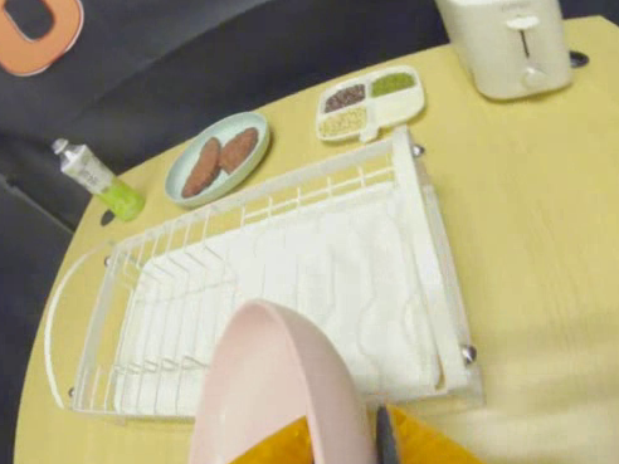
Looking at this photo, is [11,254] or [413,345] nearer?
[413,345]

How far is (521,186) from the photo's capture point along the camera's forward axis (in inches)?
14.01

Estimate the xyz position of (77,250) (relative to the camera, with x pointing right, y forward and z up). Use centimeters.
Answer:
(-50.6, 77.4, -3.8)

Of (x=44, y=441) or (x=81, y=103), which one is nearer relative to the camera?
(x=44, y=441)

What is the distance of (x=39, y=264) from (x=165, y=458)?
897 mm

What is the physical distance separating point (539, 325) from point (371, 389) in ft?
0.468

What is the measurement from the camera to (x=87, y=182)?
0.634 meters

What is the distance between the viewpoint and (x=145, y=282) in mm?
521

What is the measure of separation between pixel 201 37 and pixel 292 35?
6.86 inches

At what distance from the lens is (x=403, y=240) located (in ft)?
1.206

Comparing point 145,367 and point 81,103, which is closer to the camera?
point 145,367

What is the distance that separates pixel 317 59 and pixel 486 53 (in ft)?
1.331

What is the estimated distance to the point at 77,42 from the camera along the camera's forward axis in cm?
64.4

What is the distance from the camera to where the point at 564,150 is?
1.173ft

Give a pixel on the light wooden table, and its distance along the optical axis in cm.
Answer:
[610, 345], 22.7 cm

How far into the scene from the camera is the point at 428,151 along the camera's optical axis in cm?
44.5

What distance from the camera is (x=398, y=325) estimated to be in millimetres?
313

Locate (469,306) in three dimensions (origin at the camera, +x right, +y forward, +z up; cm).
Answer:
(12.9, 30.6, -6.9)
